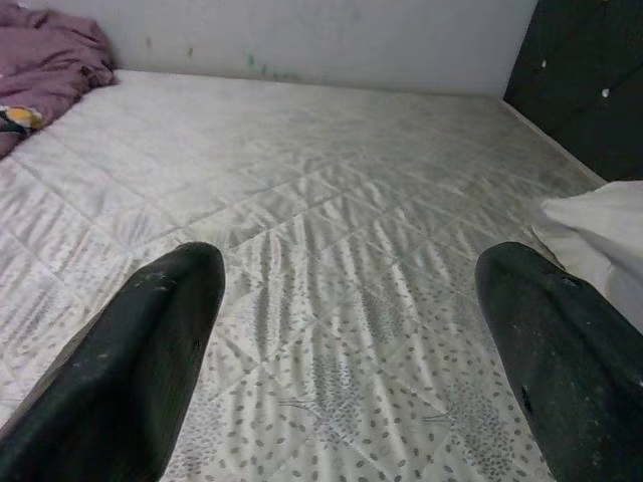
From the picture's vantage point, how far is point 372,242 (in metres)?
0.66

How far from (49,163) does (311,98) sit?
66.9 cm

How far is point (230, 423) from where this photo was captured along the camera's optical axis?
40.3 centimetres

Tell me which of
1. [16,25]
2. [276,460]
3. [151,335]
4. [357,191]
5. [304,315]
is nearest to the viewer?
[151,335]

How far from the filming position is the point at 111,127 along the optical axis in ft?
2.93

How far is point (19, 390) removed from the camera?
41.1 cm

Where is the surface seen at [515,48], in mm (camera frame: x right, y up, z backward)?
(580, 584, -1239)

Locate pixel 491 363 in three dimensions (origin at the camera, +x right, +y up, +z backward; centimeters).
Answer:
(20.2, -14.8, -49.4)

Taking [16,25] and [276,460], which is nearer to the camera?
[276,460]

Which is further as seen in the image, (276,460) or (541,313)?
(276,460)

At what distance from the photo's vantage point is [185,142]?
2.845 ft

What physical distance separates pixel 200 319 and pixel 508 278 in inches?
2.64

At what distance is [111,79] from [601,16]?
1.21 metres

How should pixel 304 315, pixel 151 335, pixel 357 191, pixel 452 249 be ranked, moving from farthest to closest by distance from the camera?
1. pixel 357 191
2. pixel 452 249
3. pixel 304 315
4. pixel 151 335

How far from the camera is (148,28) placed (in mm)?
1150

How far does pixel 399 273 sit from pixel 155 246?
36.0 cm

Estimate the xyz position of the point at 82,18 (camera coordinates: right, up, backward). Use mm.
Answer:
(-656, 602, -1105)

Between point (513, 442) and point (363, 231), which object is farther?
point (363, 231)

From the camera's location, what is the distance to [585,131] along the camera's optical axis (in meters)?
0.98

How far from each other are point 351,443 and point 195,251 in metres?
0.37

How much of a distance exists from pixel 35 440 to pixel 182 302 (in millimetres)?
30

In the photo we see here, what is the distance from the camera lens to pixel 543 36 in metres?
1.13

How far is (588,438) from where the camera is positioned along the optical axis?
63mm
